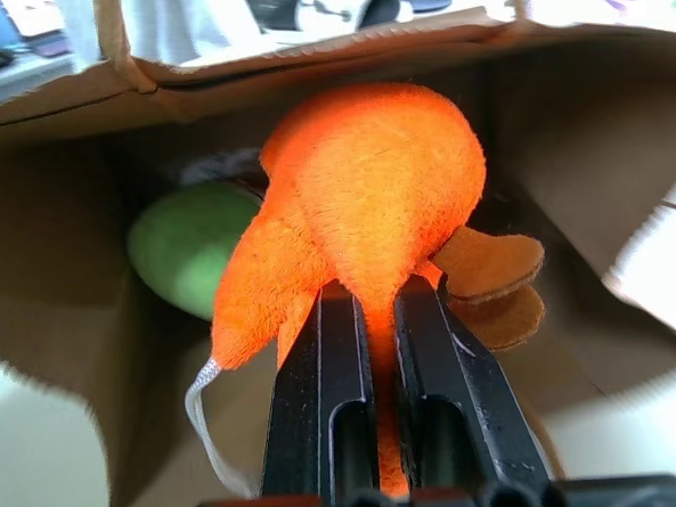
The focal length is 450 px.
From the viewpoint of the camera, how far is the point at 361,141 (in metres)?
0.099

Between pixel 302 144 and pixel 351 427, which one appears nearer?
pixel 351 427

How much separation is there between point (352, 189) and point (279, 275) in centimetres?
2.5

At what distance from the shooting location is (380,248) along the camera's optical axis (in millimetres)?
90

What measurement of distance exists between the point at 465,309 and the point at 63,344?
12.7cm

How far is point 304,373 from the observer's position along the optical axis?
0.069m

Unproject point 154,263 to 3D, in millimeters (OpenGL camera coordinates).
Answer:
(-79, -4, -194)

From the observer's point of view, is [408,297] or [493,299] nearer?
[408,297]

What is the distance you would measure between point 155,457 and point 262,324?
9.1cm

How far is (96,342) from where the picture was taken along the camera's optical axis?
0.536 ft

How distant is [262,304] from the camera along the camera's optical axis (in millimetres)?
101

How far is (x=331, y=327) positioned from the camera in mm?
78

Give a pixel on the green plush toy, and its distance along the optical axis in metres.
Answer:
(187, 245), 0.190 metres

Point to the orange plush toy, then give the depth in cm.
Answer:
[365,189], 9.4 cm

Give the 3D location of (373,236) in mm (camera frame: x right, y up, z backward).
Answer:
(7, 3, -91)

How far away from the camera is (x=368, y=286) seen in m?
0.088

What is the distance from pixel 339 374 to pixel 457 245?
0.224ft

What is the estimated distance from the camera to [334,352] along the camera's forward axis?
71mm
